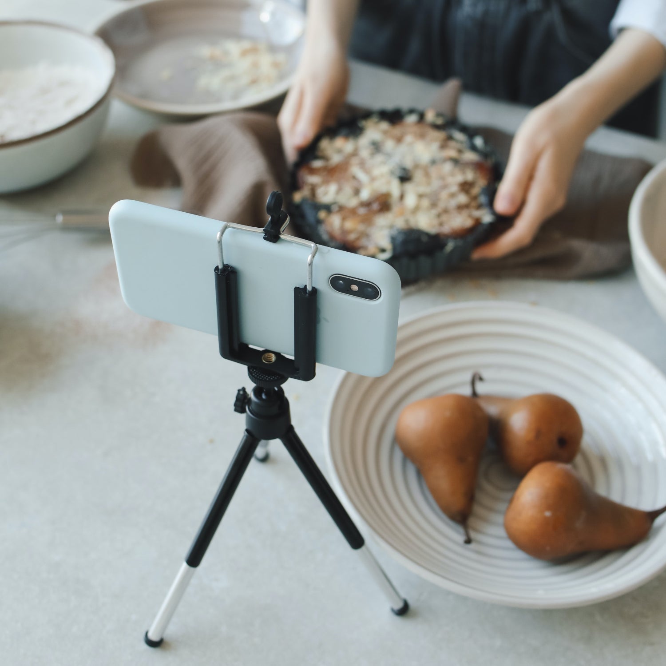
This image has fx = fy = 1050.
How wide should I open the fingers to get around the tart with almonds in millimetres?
156
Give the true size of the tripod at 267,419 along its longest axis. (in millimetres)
244
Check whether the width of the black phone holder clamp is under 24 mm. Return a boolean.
False
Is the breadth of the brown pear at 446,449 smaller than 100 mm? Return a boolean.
True
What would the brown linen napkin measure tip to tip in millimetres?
420
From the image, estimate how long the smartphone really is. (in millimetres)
139
